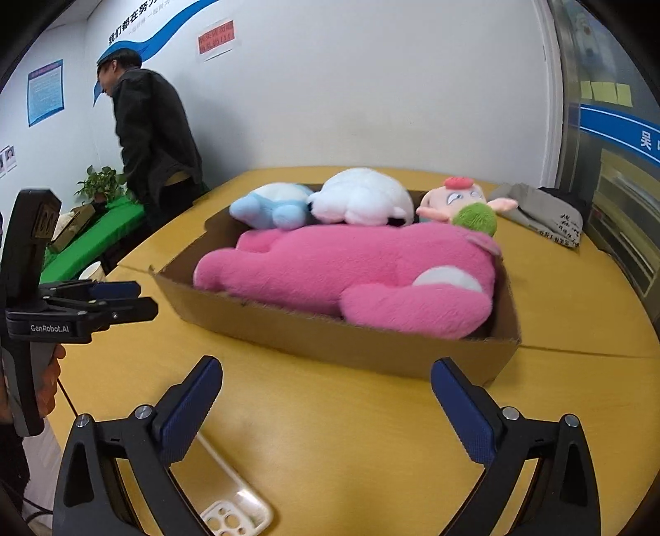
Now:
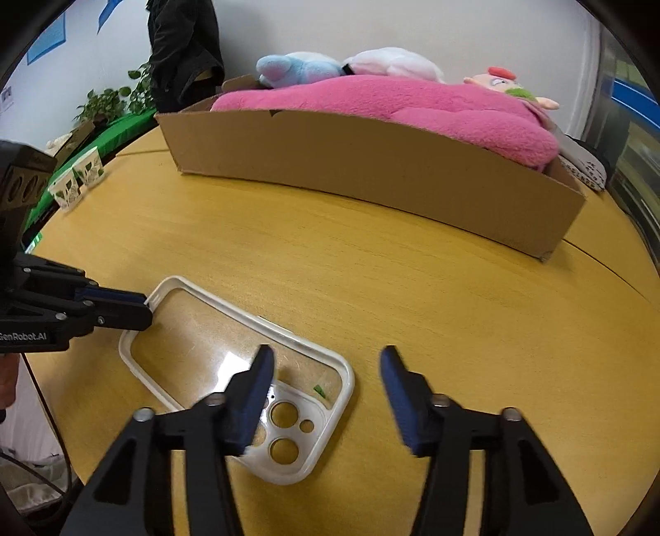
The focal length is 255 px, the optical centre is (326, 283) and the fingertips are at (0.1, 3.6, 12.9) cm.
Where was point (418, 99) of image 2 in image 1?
[365, 269]
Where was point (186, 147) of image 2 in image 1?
[180, 304]
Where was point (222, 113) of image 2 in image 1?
[204, 293]
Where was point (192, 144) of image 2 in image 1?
[185, 305]
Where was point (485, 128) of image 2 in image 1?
[412, 319]
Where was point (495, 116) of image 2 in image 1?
[425, 299]
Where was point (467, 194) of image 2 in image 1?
[404, 361]
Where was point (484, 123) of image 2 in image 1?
[413, 311]
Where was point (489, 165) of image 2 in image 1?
[420, 345]
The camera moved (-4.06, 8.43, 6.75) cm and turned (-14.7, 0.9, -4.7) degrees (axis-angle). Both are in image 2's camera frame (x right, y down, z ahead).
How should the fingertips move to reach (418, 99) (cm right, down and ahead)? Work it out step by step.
In image 1: (365, 269)
Lens distortion: too large to triangulate
Estimated depth ≈ 15.4 cm
Right of the camera ≈ 7.3 cm
Down from the camera ≈ -14.6 cm
Offset = (right, down, depth) − fingertips = (7.3, -14.6, 15.4) − (0.1, 3.6, 12.9) = (7.2, -18.2, 2.5) cm
Between the fingers? no
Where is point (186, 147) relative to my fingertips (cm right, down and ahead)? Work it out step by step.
In image 1: (180, 304)
Lens distortion: too large to triangulate
Estimated depth ≈ 21.3 cm
Right of the camera ≈ -14.8 cm
Down from the camera ≈ -14.5 cm
Offset = (right, down, depth) − fingertips = (-14.8, -14.5, 21.3) − (0.1, 3.6, 12.9) = (-14.9, -18.1, 8.4) cm
Between the fingers? no
